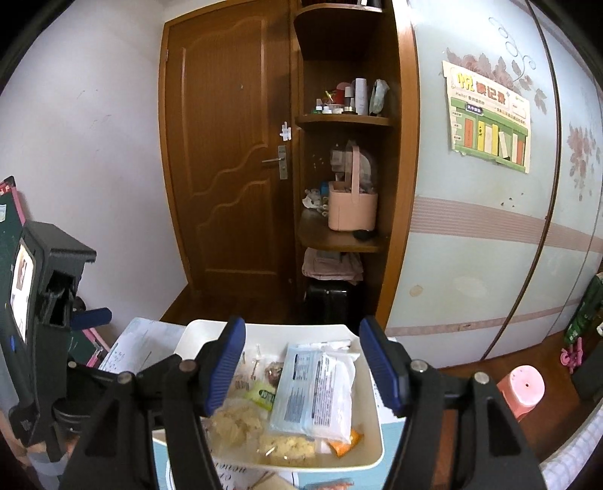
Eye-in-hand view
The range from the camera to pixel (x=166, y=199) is 51.7 in.
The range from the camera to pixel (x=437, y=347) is 36.2 in.
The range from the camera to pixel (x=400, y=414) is 2.3 in.
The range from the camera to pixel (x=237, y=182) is 49.8 in.
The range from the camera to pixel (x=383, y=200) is 28.1 in.
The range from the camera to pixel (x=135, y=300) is 41.7 in.
